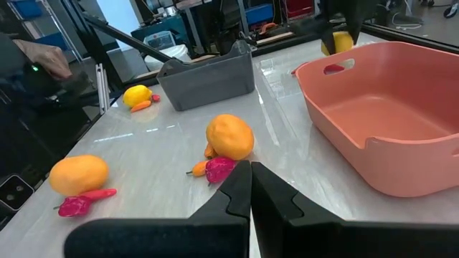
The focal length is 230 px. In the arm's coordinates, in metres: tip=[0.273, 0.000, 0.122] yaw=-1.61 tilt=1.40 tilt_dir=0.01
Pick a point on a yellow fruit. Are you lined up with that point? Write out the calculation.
Yellow fruit: pixel (79, 175)
Going straight down, the gripper lands: below the image
Gap right in the image ≈ -0.245 m
Gap up in the image ≈ 0.151 m
Image right, in the arm's axes = (cos(yaw), sin(yaw)) = (cos(-1.61), sin(-1.61)) = (-0.039, -0.999)
Image up, in the arm's axes = (-sin(yaw), cos(yaw)) = (0.999, -0.039)
Move = gap right × image right + gap up × image up = -0.245 × (-0.039, -0.999) + 0.151 × (0.999, -0.039) = (0.160, 0.239) m
Goal = tip + move = (0.273, 0.000) + (0.160, 0.239) = (0.433, 0.239) m
Length of the move = √(0.160² + 0.239²) = 0.288 m
Lined up (within 0.02 m)? 0.288 ≥ 0.02, so no
